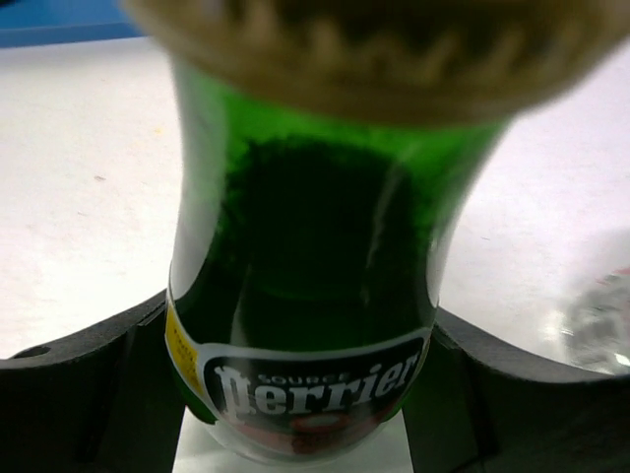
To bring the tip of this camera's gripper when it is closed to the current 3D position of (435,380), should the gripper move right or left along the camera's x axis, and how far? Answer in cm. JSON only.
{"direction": "right", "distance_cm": 3.5}

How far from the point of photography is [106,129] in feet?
0.741

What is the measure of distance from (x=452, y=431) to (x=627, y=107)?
0.305 meters

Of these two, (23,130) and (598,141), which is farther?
(598,141)

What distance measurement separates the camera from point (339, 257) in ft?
0.234

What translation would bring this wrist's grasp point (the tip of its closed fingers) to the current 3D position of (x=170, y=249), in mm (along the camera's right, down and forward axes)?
(-67, -12, 46)

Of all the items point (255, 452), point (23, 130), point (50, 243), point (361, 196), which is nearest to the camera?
point (361, 196)

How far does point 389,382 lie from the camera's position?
0.087 m

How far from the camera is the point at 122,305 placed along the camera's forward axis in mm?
181

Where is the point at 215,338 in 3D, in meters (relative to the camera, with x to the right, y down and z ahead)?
(-0.021, 0.021, 0.081)

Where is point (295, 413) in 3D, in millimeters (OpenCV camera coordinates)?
(-4, 39, 85)

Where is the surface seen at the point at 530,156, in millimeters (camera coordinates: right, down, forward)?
(139, -53, 245)

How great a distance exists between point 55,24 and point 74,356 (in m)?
0.269

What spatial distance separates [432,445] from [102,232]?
181 mm

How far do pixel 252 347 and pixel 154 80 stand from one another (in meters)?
0.228

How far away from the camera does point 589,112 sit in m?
0.267

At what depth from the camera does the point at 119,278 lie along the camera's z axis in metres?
0.187

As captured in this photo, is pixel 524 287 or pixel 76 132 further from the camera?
pixel 76 132

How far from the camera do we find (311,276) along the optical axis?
0.072 m

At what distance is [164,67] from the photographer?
0.827 feet

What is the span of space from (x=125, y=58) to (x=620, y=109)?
345 mm

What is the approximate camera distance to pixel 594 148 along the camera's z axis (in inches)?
9.94

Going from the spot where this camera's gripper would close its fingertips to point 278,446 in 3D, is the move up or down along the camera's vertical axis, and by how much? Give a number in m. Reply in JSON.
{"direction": "down", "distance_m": 0.033}

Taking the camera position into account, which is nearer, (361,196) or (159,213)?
(361,196)

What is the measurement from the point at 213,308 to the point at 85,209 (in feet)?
0.527

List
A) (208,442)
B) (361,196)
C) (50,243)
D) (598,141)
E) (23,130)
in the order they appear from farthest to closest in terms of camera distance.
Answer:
(598,141) → (23,130) → (50,243) → (208,442) → (361,196)

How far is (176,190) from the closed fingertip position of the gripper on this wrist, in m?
0.103
